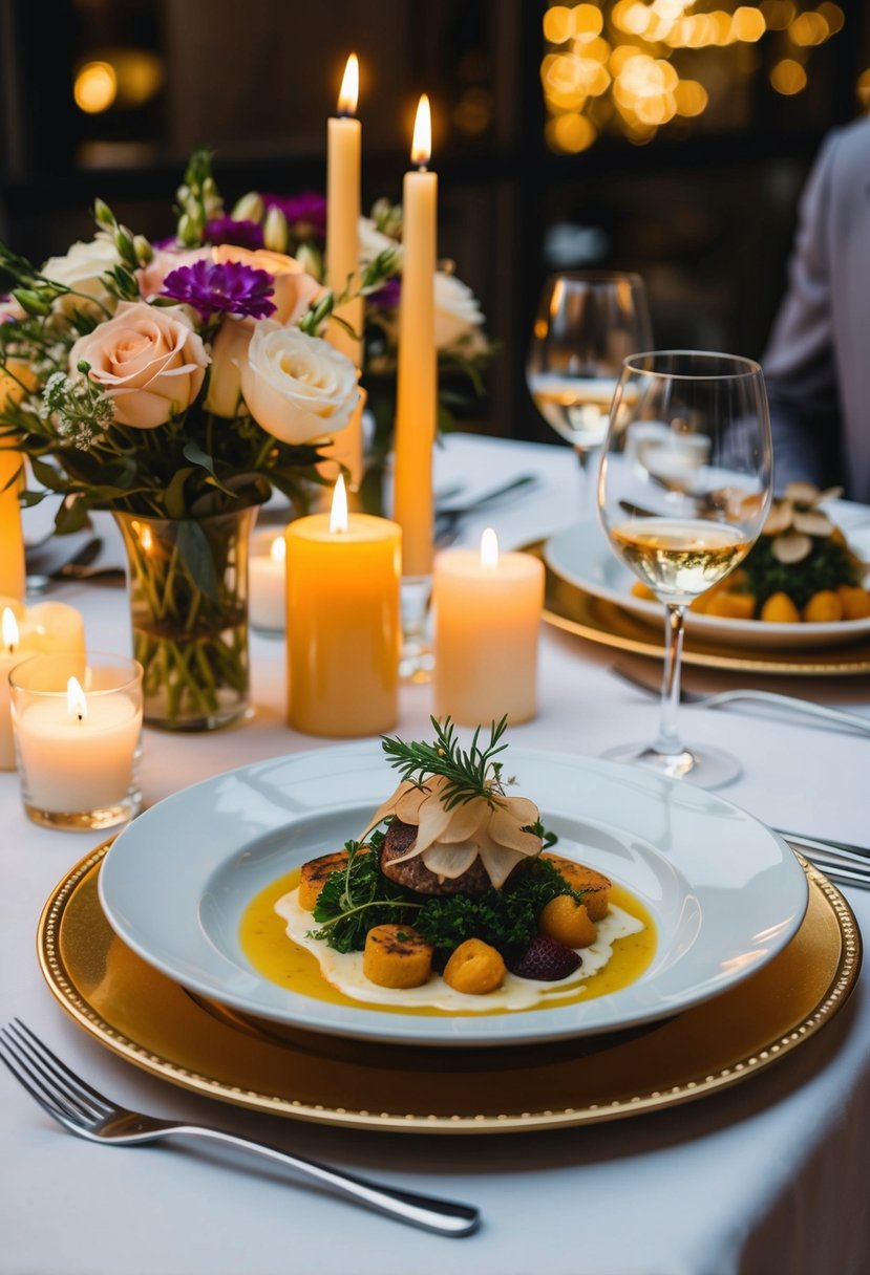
Depth estimate for the wine glass seen at (682, 506), please. In centimetres, please. Reply in plain English.
About 107.9 cm.
Could you estimate how far the gold charger plate seen at (458, 1073) is from the camera? In centimetres, please. Reply in plain English.
Its depth is about 80.2 cm.
Check if the spot at (524, 711) is closer to camera than the gourmet plated dish seen at (450, 899).
no
Please estimate how far the spot at (264, 778) lies from the gold charger plate seen at (458, 1073). In centimetres, please. Reply in plain English.
~24.7 cm
ok so the spot at (174, 449) and the spot at (343, 965), which one is further away from the camera in this shot
Reply in plain English.
That would be the spot at (174, 449).
How far into the scene is the spot at (264, 778), counting from the camera? In centimetres, please. Reply in plain English.
That's 101.2 cm.
dist the gourmet plated dish seen at (450, 899) to the wine glass seen at (682, 506)? In centimetres, please. Reply in plain English.
Around 30.0 cm, point to point.
What distance is there between the spot at (343, 965) and the spot at (524, 711)? In centimetres, please. Reply in plain English.
It comes to 33.2 cm.
